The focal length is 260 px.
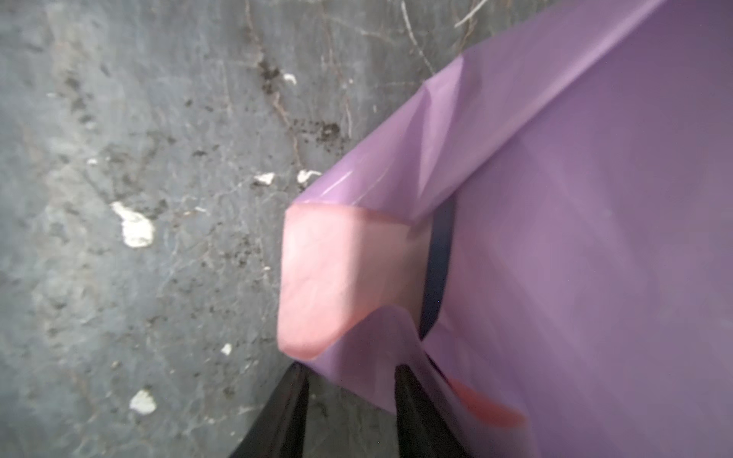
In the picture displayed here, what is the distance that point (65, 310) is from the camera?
0.235ft

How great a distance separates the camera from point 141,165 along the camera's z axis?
0.07 m

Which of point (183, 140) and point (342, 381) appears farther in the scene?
point (342, 381)

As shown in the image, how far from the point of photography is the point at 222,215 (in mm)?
81

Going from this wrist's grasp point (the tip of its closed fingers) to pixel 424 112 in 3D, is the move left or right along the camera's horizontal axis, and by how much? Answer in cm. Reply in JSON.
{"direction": "right", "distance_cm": 2.8}

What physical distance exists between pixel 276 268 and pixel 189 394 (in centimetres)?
4.8

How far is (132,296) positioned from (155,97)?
55 mm

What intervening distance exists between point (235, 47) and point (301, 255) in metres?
0.06

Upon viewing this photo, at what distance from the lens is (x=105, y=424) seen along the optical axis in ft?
0.26

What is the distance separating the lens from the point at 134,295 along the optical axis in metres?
0.08

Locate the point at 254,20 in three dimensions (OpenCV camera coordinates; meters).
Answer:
(-0.029, -0.058, 0.077)

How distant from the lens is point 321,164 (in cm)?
8.9

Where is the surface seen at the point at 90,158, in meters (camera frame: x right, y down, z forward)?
(-0.070, -0.018, 0.069)

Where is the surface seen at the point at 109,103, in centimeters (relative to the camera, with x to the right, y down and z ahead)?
(-6.4, -3.2, 6.9)

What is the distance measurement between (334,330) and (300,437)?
0.04 metres

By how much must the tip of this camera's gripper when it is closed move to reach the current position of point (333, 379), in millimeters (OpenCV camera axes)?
(-6, 3, 5)

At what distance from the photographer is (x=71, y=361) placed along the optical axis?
74 mm

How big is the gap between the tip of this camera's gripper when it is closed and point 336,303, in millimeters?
25

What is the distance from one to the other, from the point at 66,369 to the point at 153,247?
0.132 feet

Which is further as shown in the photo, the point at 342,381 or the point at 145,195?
the point at 342,381

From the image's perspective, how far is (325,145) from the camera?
89mm

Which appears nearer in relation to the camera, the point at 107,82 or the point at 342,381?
the point at 107,82

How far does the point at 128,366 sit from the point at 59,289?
0.03m

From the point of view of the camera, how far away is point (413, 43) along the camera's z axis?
94 millimetres
